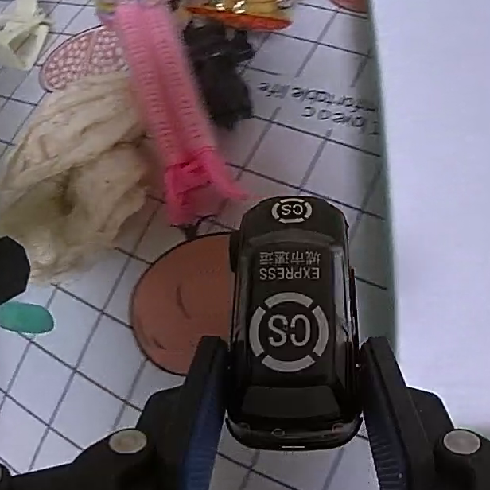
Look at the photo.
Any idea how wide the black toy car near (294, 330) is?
roughly 28 mm
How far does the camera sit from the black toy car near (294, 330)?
roughly 105 mm
